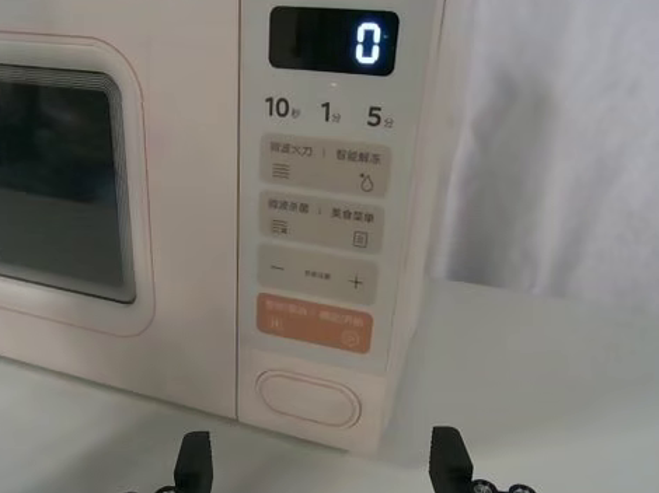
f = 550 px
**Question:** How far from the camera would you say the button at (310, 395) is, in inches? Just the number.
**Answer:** 11.3

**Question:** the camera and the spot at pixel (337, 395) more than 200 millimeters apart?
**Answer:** Yes.

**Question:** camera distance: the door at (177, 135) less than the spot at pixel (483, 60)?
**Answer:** Yes.

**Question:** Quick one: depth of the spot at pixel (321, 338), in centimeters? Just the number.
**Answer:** 27.3

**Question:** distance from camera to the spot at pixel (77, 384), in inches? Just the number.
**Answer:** 13.5

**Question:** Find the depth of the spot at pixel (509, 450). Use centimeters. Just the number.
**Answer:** 32.8

